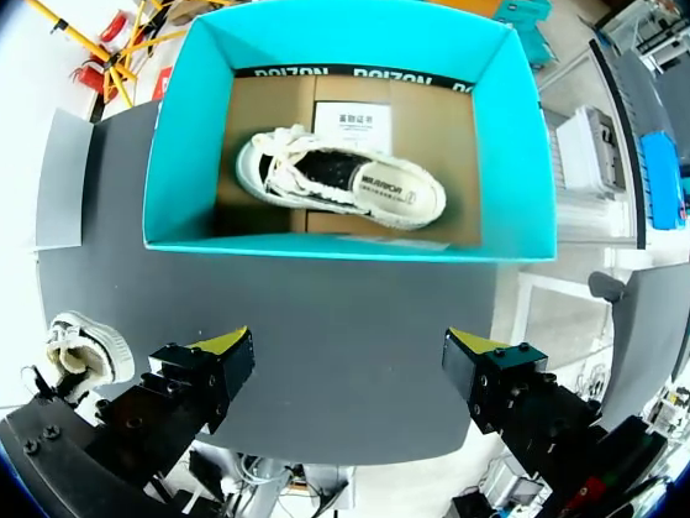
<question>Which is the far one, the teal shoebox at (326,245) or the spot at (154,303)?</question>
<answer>the spot at (154,303)</answer>
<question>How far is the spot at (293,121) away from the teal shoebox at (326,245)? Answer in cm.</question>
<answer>22.6cm</answer>
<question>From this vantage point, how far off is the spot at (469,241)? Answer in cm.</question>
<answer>33.5cm</answer>
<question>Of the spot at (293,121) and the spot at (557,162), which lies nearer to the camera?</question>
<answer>the spot at (293,121)</answer>
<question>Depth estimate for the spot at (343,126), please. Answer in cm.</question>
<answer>33.2cm</answer>
